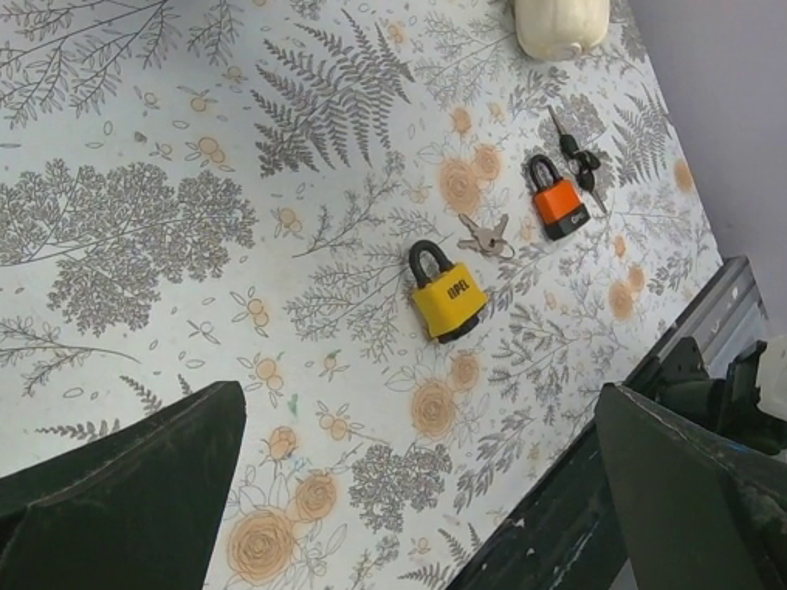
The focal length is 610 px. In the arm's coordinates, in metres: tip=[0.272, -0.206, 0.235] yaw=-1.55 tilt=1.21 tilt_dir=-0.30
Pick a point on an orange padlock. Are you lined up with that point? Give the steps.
Orange padlock: pixel (558, 200)
Where the gripper would land if lowered vertically: (153, 427)
Gap right in the image ≈ 0.301 m
Gap up in the image ≈ 0.200 m
Image right, in the arm's axes = (cos(yaw), sin(yaw)) = (cos(-1.55), sin(-1.55)) = (0.021, -1.000)
Image up, in the arm's axes = (-sin(yaw), cos(yaw)) = (1.000, 0.021)
Move = gap right · image right + gap up · image up = 0.301 · (0.021, -1.000) + 0.200 · (1.000, 0.021) = (0.206, -0.297) m
New position = tip + move = (0.272, -0.206) + (0.206, -0.297) = (0.478, -0.503) m
Length of the move = √(0.206² + (-0.297)²) = 0.361 m
Lined up (within 0.02 m)? 0.361 ≥ 0.02, so no
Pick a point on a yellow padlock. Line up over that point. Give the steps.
Yellow padlock: pixel (450, 291)
Where the gripper would land if lowered vertically: (153, 427)
Gap right in the image ≈ 0.174 m
Gap up in the image ≈ 0.095 m
Image right, in the arm's axes = (cos(yaw), sin(yaw)) = (cos(-1.55), sin(-1.55)) = (0.021, -1.000)
Image up, in the arm's axes = (-sin(yaw), cos(yaw)) = (1.000, 0.021)
Move = gap right · image right + gap up · image up = 0.174 · (0.021, -1.000) + 0.095 · (1.000, 0.021) = (0.099, -0.172) m
New position = tip + move = (0.272, -0.206) + (0.099, -0.172) = (0.371, -0.378) m
Length of the move = √(0.099² + (-0.172)²) = 0.198 m
Already lined up (within 0.02 m)? 0.198 ≥ 0.02, so no
